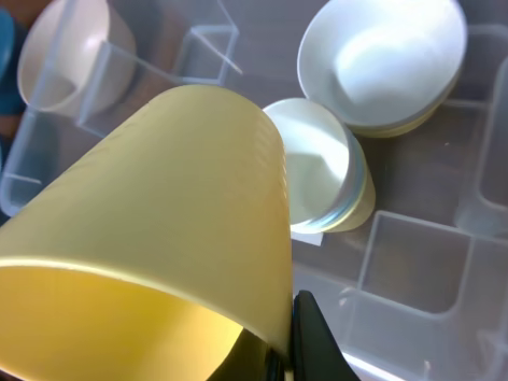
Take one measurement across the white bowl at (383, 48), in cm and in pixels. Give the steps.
True span ≈ 11.6 cm
Opposite edges: (297, 67), (460, 67)
Span in the image = 460 - 297 = 163 px
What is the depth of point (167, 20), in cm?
46.2
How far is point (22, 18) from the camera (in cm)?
61.5
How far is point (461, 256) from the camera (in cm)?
26.7
